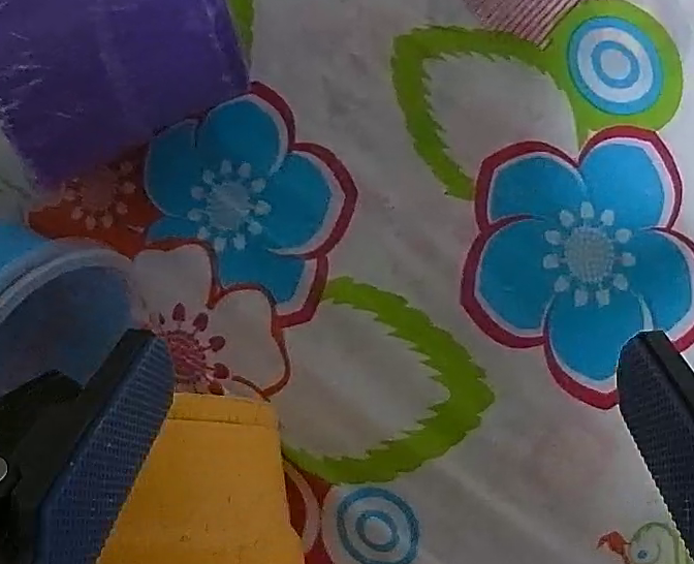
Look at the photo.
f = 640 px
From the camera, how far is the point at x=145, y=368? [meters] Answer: ~0.109m
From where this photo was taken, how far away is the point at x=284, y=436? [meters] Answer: ~0.189m
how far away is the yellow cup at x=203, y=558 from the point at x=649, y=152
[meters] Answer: ~0.174m
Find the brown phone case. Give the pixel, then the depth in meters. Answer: No brown phone case in view, so I can't say.
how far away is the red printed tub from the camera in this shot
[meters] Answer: I don't see a red printed tub.
